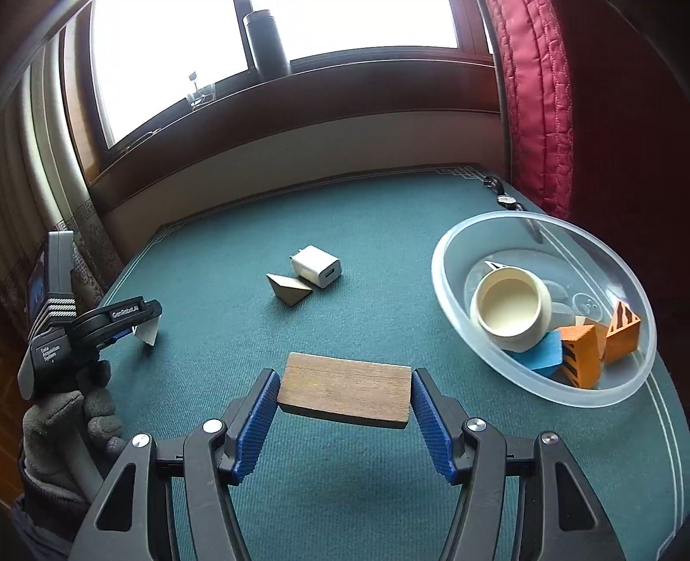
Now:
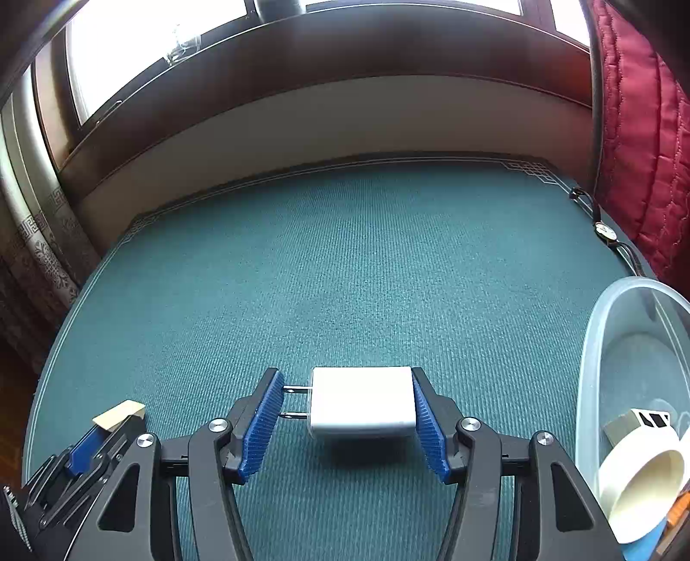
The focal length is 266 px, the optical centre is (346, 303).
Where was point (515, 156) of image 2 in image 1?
[449, 165]
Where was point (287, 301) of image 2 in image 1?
[286, 253]
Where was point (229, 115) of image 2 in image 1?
[239, 149]
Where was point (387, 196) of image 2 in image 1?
[348, 199]
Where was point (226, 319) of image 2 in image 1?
[249, 265]
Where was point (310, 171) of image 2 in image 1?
[298, 188]
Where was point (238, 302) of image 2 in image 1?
[257, 257]
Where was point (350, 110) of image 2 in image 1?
[324, 144]
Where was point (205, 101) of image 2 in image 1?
[222, 138]
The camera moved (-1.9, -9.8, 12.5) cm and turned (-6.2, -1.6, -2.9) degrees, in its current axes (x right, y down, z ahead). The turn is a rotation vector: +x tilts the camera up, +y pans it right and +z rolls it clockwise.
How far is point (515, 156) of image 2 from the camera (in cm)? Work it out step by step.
Same point in image 1: (449, 165)
Lens distortion: too large to triangulate
Depth by eye ≈ 30.3 cm
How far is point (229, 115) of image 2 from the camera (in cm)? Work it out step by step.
Same point in image 1: (239, 149)
Lens distortion: too large to triangulate
Depth by eye ≈ 28.1 cm
